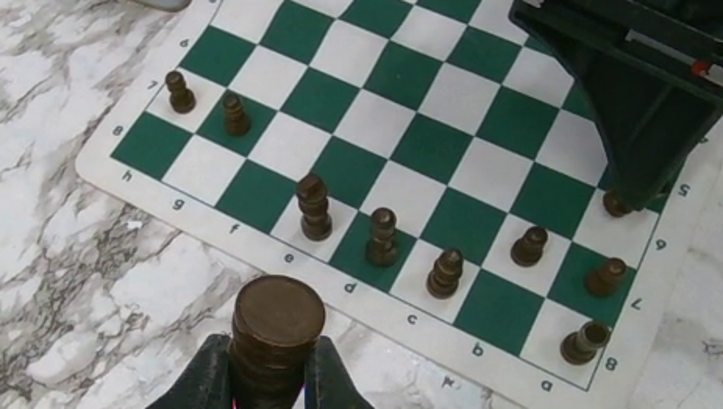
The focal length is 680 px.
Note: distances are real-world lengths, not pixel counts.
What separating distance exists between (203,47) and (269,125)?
0.07 metres

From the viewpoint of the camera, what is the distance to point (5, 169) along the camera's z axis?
39.7 cm

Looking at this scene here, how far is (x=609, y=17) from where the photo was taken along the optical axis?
29.2 centimetres

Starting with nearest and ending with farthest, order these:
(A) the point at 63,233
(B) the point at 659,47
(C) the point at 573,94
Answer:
(B) the point at 659,47
(A) the point at 63,233
(C) the point at 573,94

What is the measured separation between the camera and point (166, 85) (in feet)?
1.39

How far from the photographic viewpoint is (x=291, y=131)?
0.41 meters

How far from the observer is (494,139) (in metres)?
0.41

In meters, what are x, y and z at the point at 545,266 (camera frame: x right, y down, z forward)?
(0.098, 0.034, 0.372)

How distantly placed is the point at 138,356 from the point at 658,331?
273 millimetres

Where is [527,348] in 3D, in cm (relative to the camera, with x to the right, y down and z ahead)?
(8.5, 7.5, 35.2)

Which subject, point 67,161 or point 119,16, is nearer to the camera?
point 67,161

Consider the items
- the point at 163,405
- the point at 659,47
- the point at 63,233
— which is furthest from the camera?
the point at 63,233

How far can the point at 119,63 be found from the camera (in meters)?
0.43

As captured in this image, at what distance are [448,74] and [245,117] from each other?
127mm

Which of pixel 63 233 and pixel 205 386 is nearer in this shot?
pixel 205 386

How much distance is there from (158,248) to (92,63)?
0.14 meters

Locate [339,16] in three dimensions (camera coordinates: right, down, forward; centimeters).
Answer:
(-1.5, -12.0, 44.7)

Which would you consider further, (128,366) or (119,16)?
(119,16)

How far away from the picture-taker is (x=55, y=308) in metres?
0.36

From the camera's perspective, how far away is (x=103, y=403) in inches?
13.19

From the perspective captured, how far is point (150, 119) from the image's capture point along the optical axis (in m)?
0.41

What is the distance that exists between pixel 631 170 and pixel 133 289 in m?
0.27

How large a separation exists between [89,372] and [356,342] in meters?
0.14
